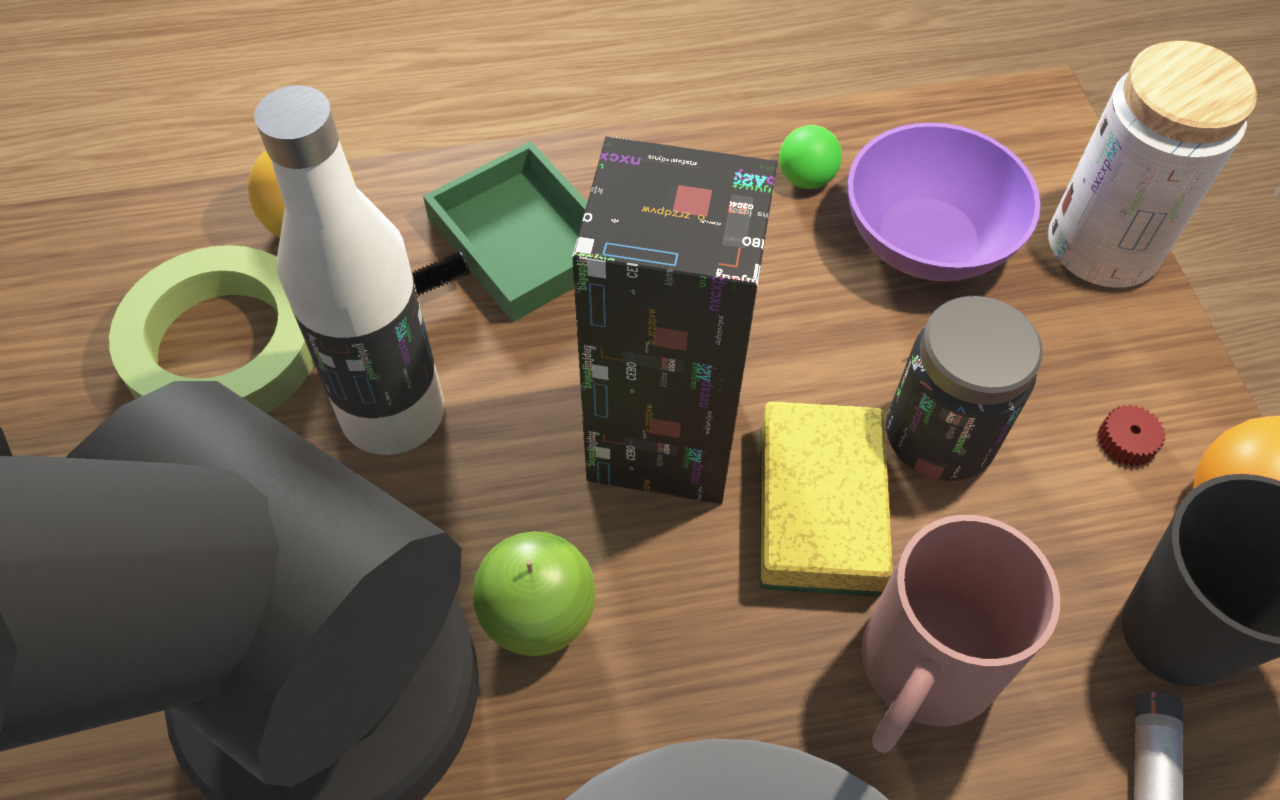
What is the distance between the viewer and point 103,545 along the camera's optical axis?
12.59 inches

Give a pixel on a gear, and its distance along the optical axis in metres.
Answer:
[1131, 435], 0.640 metres

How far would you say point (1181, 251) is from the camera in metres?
1.707

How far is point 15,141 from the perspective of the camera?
5.901ft

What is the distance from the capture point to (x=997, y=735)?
566 millimetres

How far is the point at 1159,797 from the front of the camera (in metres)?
0.531

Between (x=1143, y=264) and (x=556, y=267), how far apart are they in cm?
35.2

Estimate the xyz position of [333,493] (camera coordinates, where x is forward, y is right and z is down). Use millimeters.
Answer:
(419, -112, 34)

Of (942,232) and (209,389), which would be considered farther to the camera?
(942,232)

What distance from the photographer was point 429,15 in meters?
1.961

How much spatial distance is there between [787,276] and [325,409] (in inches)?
11.36

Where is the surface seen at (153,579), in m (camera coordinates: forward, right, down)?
(0.335, -0.142, 0.052)

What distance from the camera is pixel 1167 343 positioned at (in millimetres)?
689

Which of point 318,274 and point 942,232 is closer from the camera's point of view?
point 318,274

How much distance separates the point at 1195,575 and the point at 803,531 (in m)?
0.205

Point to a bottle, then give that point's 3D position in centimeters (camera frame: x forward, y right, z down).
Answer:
[348,282], at (52.0, -13.2, -5.3)

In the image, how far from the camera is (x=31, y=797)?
21.47 inches

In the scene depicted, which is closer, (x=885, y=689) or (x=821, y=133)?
(x=885, y=689)

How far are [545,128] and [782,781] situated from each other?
1441 mm
